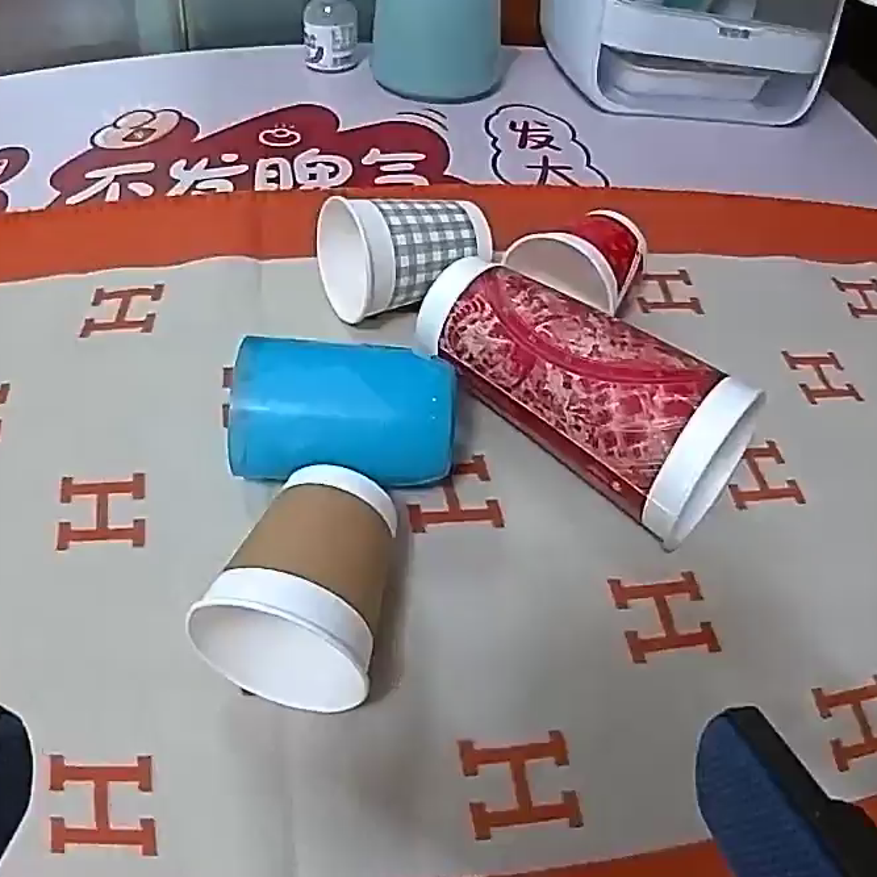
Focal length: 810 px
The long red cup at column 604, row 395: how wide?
Close to 0.077 m.
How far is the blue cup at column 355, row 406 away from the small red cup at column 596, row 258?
The distance is about 0.176 m.
